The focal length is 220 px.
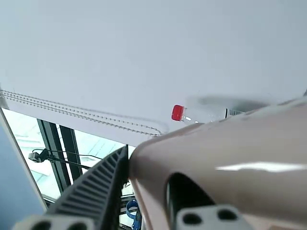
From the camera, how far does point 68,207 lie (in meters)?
0.10

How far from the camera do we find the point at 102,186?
0.12 meters

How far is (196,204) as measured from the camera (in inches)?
4.12

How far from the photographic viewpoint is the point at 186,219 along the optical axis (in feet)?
0.29

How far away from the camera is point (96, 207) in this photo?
10.1cm

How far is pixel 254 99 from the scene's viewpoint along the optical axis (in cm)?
37.9

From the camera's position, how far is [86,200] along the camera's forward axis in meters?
0.11

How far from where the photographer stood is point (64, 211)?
0.319 feet

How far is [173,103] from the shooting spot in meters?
0.45
